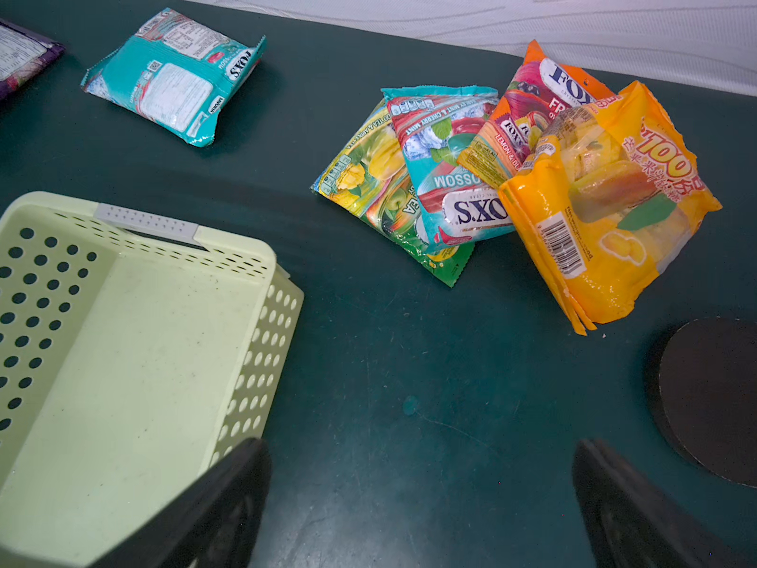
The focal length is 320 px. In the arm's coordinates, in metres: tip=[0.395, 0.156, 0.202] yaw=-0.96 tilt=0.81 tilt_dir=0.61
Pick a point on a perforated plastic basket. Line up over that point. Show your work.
Perforated plastic basket: pixel (119, 340)
Where the gripper would land: (415, 422)
Offset right in the picture ≈ -0.267 m
Offset up in the picture ≈ 0.060 m
Picture right, in the arm's axes = (cos(yaw), sin(yaw)) = (cos(-0.96), sin(-0.96)) = (0.574, -0.819)
Picture up, in the arm's axes = (-sin(yaw), cos(yaw)) = (0.819, 0.574)
Move = offset right × picture right + offset up × picture up = -0.267 × (0.574, -0.819) + 0.060 × (0.819, 0.574) = (-0.104, 0.253) m
Target = tip + move = (0.395, 0.156) + (-0.104, 0.253) = (0.291, 0.409) m
Length of the move = √((-0.104)² + 0.253²) = 0.274 m
Already lined up (within 0.02 m)? 0.274 ≥ 0.02, so no
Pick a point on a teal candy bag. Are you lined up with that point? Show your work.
Teal candy bag: pixel (180, 67)
Where the gripper would land: (415, 422)
Offset right in the picture ≈ -0.258 m
Offset up in the picture ≈ 0.325 m
Picture right, in the arm's axes = (cos(yaw), sin(yaw)) = (cos(-0.96), sin(-0.96)) = (0.574, -0.819)
Picture up, in the arm's axes = (-sin(yaw), cos(yaw)) = (0.819, 0.574)
Move = offset right × picture right + offset up × picture up = -0.258 × (0.574, -0.819) + 0.325 × (0.819, 0.574) = (0.118, 0.398) m
Target = tip + move = (0.395, 0.156) + (0.118, 0.398) = (0.513, 0.554) m
Length of the move = √(0.118² + 0.398²) = 0.415 m
Lined up (within 0.02 m)? 0.415 ≥ 0.02, so no
